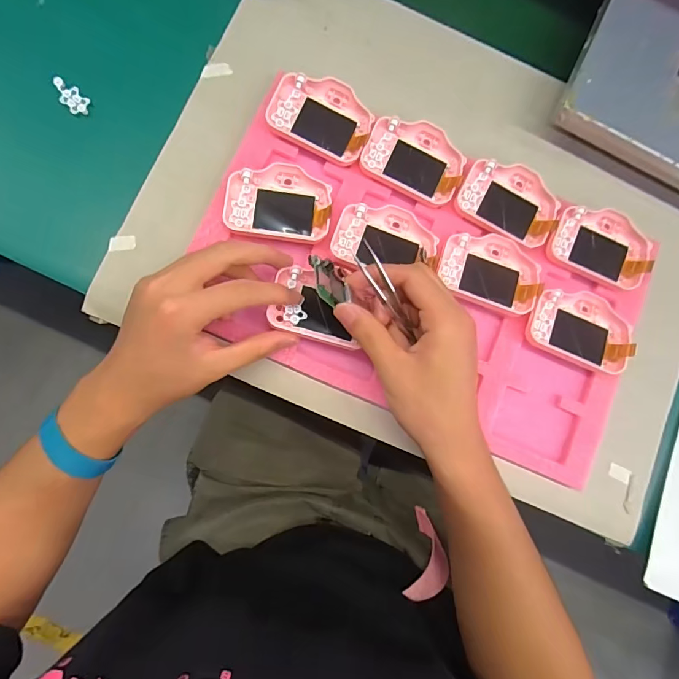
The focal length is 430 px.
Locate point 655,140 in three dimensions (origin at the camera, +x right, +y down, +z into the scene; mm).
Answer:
(275, -173, 372)

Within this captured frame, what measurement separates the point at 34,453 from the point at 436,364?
0.972 feet

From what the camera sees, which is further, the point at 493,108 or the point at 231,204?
the point at 493,108

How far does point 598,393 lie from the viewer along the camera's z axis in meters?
0.357

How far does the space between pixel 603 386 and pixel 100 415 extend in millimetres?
393

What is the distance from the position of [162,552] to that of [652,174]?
0.577m

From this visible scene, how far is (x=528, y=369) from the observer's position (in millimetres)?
360

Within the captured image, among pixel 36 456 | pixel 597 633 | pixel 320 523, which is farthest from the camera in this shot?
pixel 597 633

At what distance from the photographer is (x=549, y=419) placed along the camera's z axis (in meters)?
0.360

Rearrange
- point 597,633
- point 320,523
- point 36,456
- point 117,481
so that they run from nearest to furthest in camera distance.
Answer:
point 36,456 < point 320,523 < point 117,481 < point 597,633

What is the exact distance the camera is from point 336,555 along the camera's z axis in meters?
0.419

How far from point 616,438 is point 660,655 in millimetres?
1036

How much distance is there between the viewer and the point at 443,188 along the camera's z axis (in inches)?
14.52

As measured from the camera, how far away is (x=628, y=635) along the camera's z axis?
3.490 feet

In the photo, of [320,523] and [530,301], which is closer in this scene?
[530,301]

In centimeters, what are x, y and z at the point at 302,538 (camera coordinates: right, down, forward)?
(-3.7, 20.4, 43.8)

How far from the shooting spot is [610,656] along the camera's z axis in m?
1.084

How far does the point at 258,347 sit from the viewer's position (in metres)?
0.319

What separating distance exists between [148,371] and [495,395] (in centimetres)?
26.9

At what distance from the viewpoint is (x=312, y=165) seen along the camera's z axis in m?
0.366

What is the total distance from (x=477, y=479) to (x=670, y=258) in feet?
0.997

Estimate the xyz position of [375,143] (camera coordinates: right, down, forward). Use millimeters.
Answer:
(30, -166, 364)

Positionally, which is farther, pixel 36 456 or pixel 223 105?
pixel 223 105
